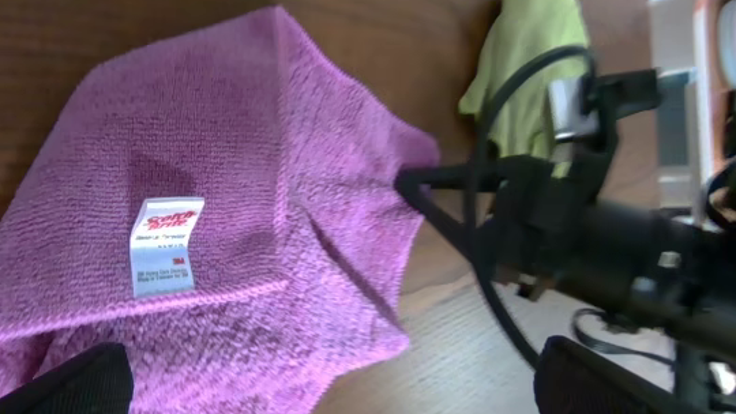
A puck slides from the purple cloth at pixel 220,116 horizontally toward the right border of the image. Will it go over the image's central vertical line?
yes
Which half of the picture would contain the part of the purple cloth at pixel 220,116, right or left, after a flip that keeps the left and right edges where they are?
left
